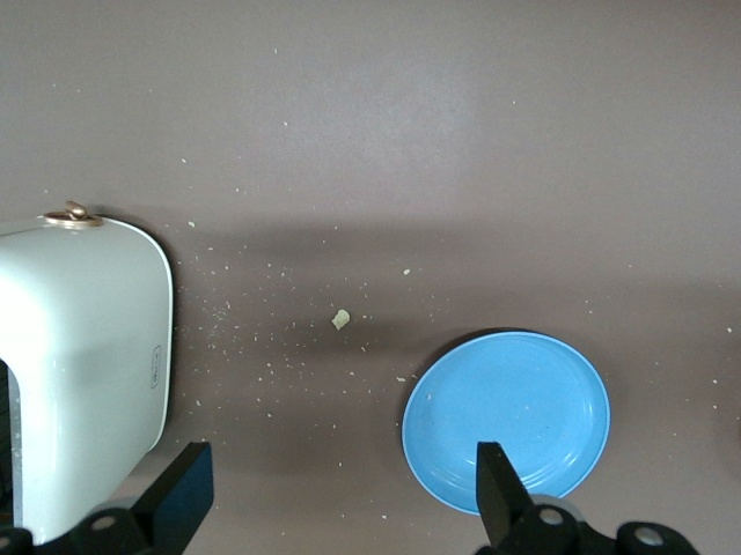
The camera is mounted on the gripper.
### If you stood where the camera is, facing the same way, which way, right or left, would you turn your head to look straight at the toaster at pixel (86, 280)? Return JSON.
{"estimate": "left"}

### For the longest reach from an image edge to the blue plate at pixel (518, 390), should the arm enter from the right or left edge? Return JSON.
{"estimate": "left"}

